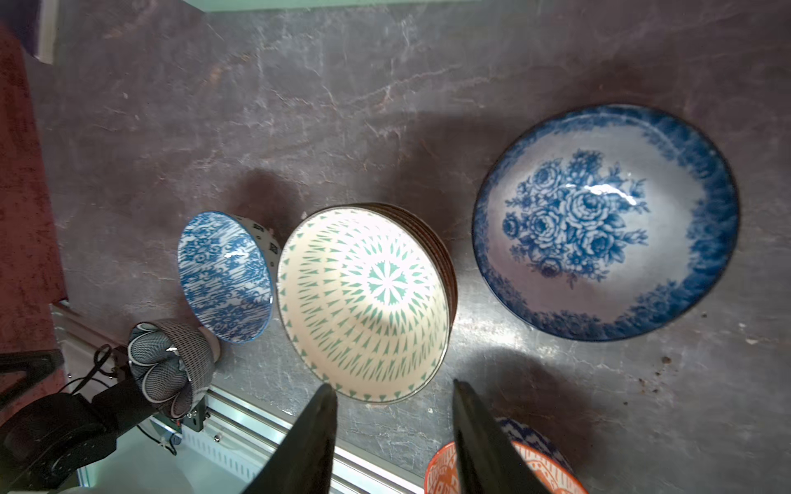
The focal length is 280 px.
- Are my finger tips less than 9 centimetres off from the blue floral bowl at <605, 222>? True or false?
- False.
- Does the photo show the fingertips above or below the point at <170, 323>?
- Below.
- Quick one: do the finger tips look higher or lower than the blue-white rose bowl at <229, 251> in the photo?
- Lower.
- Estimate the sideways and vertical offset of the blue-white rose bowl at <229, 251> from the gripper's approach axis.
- Left by 17.7 centimetres and down by 5.4 centimetres.
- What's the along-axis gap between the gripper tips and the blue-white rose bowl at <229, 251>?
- 20.0 centimetres.
